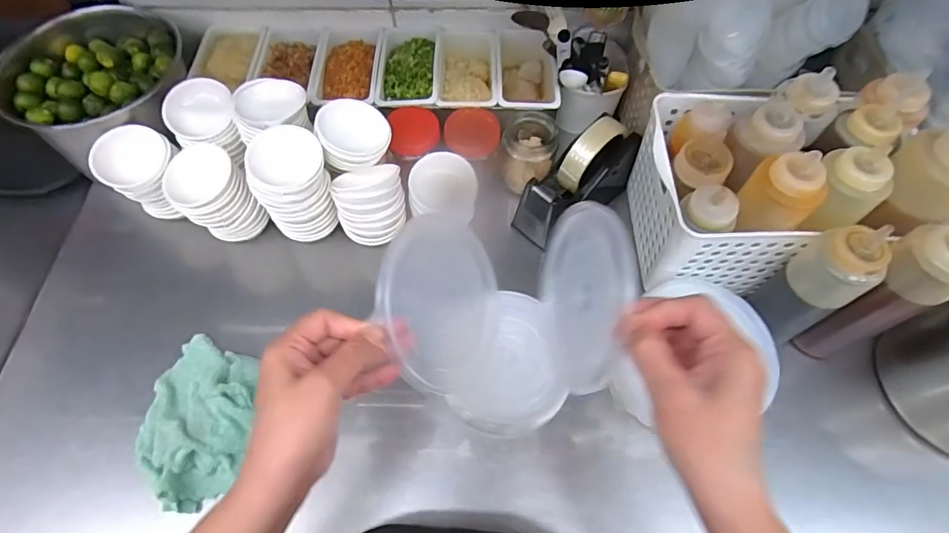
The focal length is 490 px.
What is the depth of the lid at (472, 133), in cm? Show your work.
Edges: (443, 133), (500, 133)
True size ≈ 6.7 cm
Apparent size = 500 − 443 = 57 px
Distance = focal length × true size ÷ apparent size = 490 × 6.7 ÷ 57 = 57.6 cm
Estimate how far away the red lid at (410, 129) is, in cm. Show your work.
Edges: (391, 131), (440, 131)
True size ≈ 5.5 cm
Apparent size = 440 − 391 = 49 px
Distance = focal length × true size ÷ apparent size = 490 × 5.5 ÷ 49 = 55.0 cm
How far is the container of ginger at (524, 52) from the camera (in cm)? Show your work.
Edges: (527, 29), (527, 110)
True size ≈ 10.2 cm
Apparent size = 110 − 29 = 81 px
Distance = focal length × true size ÷ apparent size = 490 × 10.2 ÷ 81 = 61.7 cm
